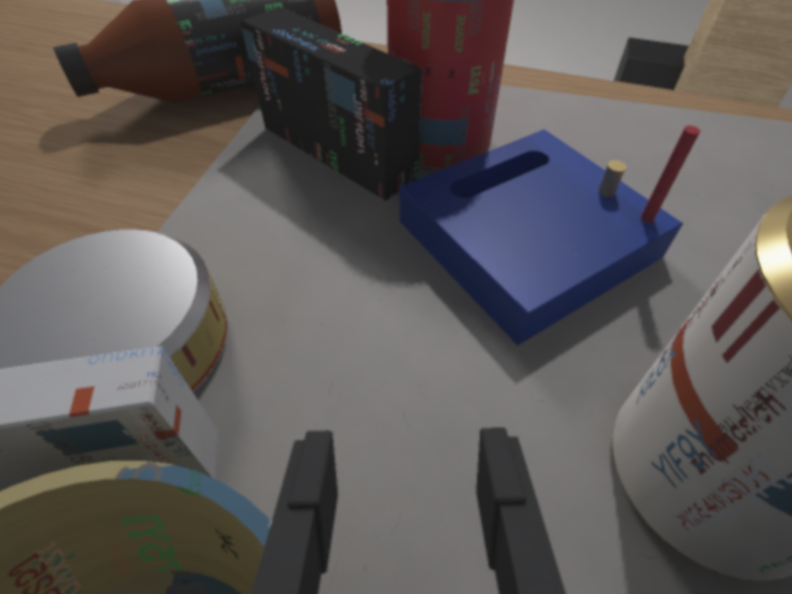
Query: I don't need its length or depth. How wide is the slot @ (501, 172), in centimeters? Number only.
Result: 1.5
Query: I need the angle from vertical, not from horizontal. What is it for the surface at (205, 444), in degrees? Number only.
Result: 0
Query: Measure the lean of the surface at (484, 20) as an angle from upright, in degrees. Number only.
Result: 0
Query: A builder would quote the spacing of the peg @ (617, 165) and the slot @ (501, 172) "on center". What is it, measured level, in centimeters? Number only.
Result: 5.5
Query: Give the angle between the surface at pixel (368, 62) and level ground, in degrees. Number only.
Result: 0
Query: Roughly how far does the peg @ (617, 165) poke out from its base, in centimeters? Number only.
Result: 1.6
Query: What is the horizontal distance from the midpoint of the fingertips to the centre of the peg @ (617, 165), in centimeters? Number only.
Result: 18.9
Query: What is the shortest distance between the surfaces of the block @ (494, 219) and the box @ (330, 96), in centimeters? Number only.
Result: 1.8
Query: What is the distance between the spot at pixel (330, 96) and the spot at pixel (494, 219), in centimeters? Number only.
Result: 11.1
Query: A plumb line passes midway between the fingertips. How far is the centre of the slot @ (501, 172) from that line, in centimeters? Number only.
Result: 18.0
